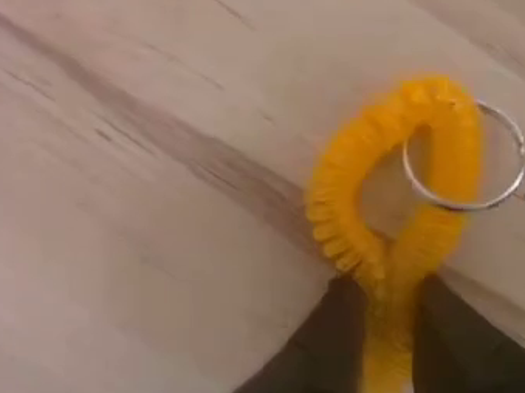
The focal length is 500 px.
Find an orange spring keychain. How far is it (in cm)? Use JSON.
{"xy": [432, 104], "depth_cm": 9.8}
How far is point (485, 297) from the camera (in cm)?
11.1
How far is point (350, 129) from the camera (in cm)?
10.1
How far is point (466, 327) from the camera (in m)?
0.080
